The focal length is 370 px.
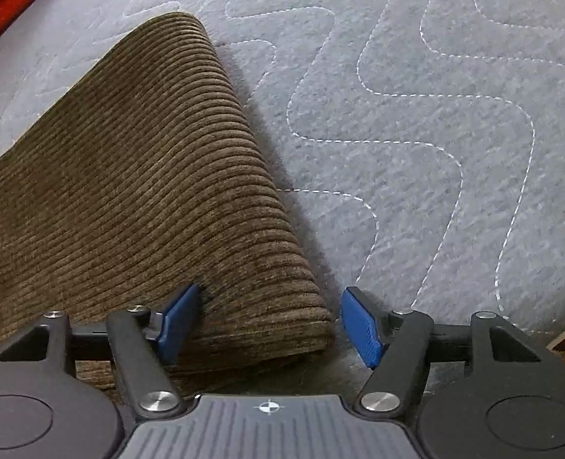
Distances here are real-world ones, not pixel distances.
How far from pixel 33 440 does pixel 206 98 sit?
0.655 feet

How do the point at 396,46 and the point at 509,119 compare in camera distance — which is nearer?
the point at 509,119

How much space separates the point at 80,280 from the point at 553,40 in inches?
13.32

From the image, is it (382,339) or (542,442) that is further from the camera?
(382,339)

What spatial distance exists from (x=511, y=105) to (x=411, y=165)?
7.5 centimetres

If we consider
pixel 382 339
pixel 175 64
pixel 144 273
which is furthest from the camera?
pixel 175 64

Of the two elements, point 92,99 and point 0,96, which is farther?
point 0,96

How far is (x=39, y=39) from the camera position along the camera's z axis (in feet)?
1.684

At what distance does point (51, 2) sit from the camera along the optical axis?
1.922ft

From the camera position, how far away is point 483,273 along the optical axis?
0.164m

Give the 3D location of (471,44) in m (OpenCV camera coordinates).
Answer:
(0.126, -0.121, 0.204)

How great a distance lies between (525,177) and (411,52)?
0.111 metres

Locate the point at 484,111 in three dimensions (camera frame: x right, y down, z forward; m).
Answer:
(0.118, -0.067, 0.188)

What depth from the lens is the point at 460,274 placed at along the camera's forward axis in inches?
6.65

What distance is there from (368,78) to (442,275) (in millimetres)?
133

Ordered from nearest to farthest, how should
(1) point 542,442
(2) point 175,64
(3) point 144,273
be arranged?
(1) point 542,442, (3) point 144,273, (2) point 175,64

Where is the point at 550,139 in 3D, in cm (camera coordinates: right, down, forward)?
(15.2, -4.9, 16.8)

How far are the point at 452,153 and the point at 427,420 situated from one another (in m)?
0.168

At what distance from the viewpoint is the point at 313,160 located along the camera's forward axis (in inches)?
8.59

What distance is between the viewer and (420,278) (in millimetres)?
176

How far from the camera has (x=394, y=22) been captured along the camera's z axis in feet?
0.759

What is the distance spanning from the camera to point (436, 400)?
2.33 inches

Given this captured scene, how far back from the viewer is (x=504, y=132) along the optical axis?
7.08 inches
